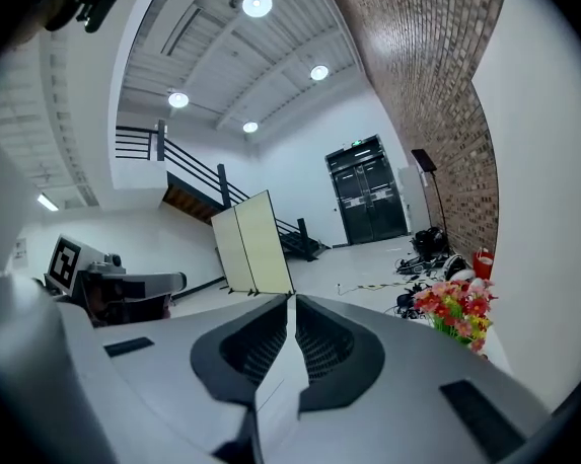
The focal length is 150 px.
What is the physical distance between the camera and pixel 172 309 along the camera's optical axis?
8.899ft

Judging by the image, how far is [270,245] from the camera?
8.463 feet

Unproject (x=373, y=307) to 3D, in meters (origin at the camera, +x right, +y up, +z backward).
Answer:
(0.950, -0.883, -1.551)

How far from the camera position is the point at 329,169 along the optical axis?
493.1 cm

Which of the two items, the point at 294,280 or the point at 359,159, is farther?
the point at 359,159

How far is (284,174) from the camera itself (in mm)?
5826

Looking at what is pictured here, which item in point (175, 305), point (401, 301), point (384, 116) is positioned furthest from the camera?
point (384, 116)

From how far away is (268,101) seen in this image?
465.7 centimetres

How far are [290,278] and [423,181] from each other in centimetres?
354.2

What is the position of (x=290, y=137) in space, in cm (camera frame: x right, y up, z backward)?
(-0.9, 373.5, -540.4)

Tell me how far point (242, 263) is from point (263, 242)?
76.8 centimetres

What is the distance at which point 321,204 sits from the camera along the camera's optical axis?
529.4cm

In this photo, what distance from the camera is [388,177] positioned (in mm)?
4025

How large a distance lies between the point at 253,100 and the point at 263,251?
547.3cm

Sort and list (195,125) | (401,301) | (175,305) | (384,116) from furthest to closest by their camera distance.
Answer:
(195,125) → (384,116) → (175,305) → (401,301)

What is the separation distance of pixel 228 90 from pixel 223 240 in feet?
15.799

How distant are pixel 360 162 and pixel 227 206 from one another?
4.264m

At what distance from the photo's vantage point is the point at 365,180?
445.1cm

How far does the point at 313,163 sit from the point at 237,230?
3.806 m

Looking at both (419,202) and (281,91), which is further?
(281,91)

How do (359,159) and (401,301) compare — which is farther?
(359,159)

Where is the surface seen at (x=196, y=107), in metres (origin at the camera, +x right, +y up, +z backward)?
(-3.293, 4.229, -3.844)

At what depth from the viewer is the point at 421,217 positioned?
2.973 m
